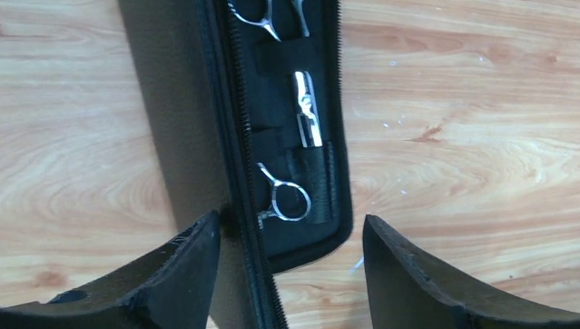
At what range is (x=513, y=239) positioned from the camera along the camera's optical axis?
1.093ft

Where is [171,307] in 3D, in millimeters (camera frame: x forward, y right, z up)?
(81, -25, -30)

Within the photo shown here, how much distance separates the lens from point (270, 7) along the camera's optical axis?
20.1 centimetres

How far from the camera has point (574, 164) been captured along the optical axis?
327 mm

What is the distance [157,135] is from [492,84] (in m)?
0.23

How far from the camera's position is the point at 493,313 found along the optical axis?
0.202ft

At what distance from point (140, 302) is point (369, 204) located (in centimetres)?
22.7

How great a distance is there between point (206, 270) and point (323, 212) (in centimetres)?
15.7

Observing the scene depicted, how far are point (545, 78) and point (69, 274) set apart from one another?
1.163 ft

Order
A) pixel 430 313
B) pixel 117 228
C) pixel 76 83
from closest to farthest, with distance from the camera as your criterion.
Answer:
1. pixel 430 313
2. pixel 76 83
3. pixel 117 228

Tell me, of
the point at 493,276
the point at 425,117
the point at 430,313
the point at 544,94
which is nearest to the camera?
the point at 430,313

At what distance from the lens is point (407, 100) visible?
264 mm

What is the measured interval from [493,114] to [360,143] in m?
0.11

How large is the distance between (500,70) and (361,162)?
12.1 centimetres

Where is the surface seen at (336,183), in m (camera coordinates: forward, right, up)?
(0.263, 0.031, -0.013)

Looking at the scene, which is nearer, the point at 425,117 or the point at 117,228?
the point at 117,228

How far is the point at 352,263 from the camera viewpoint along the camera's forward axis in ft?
0.96

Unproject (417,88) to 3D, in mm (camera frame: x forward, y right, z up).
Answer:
(264, 85, 51)

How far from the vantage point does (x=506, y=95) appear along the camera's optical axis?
28.6 centimetres

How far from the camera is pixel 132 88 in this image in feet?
0.71

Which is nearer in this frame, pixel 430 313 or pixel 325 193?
pixel 430 313

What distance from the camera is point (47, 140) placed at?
8.32 inches

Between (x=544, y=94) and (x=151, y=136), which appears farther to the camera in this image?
(x=544, y=94)
